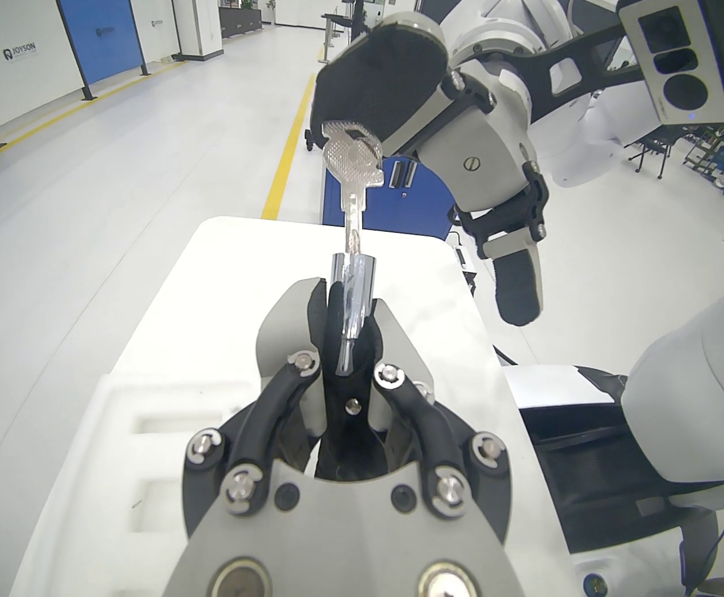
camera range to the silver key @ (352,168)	11.9 cm
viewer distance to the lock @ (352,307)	10.6 cm
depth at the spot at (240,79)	394.4 cm
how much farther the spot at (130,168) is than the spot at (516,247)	169.0 cm
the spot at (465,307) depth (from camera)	55.5 cm
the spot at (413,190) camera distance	119.4 cm
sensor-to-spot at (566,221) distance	237.3 cm
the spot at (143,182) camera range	174.9 cm
